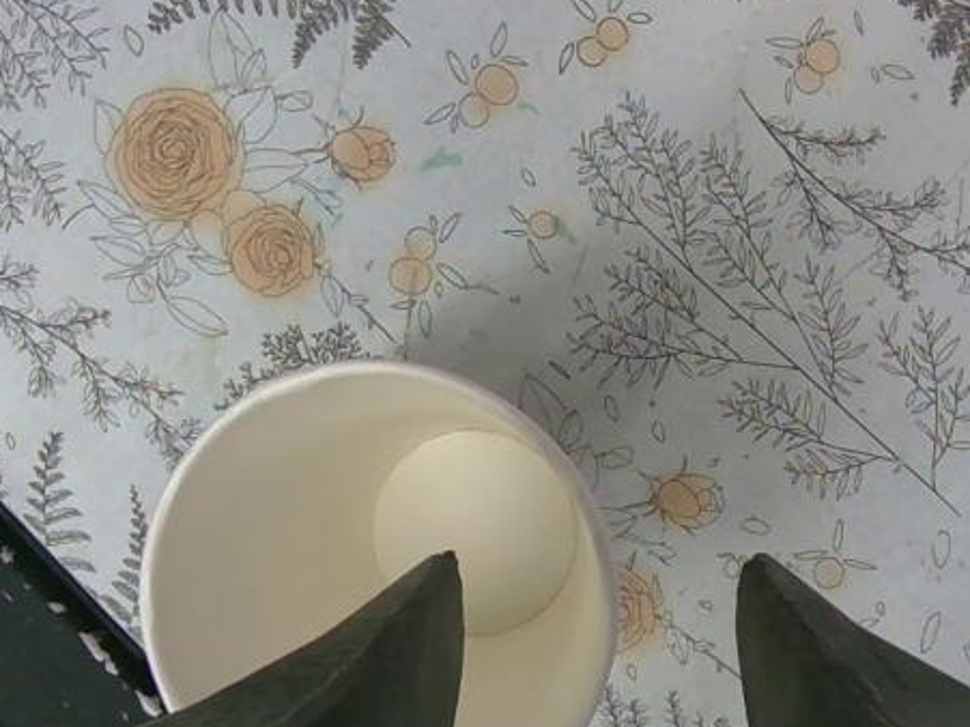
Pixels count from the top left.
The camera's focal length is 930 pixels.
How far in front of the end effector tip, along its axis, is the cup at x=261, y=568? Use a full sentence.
Along where the gripper points, the separation between its tips and the cup at x=261, y=568 is 2.8cm.
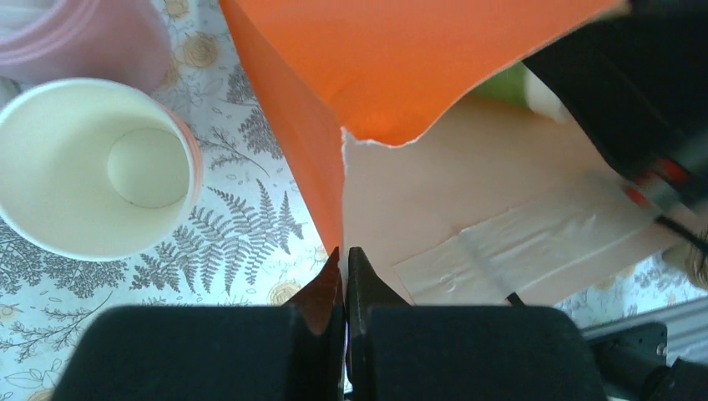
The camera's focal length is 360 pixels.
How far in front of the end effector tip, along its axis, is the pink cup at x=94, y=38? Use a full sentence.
Along where the gripper points, the separation between its tips and the pink cup at x=94, y=38 is 10.3cm.
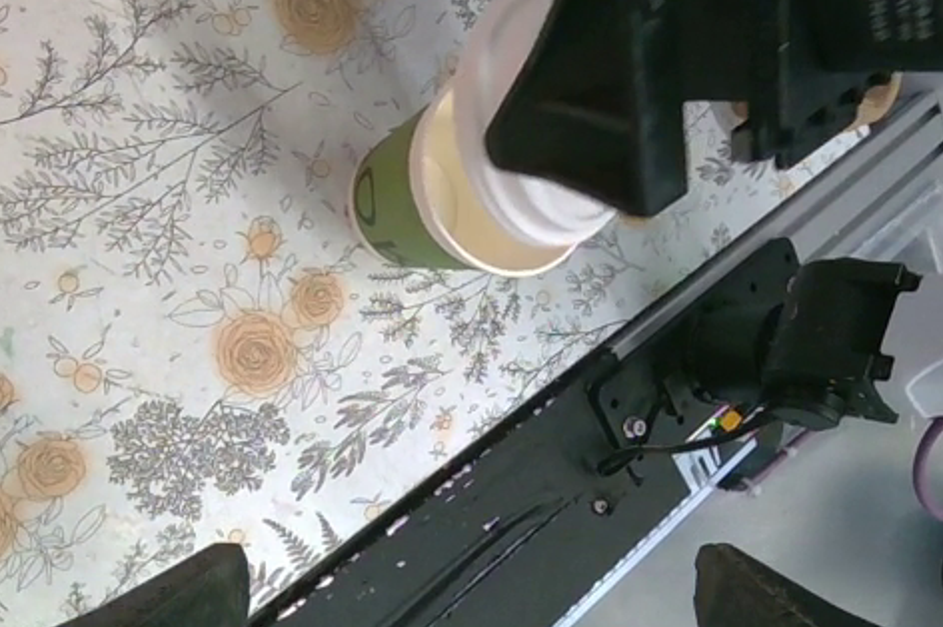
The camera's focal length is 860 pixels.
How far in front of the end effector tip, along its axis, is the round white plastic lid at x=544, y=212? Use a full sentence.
Along where the gripper points, the separation between its tips and the round white plastic lid at x=544, y=212 is 17.7cm.
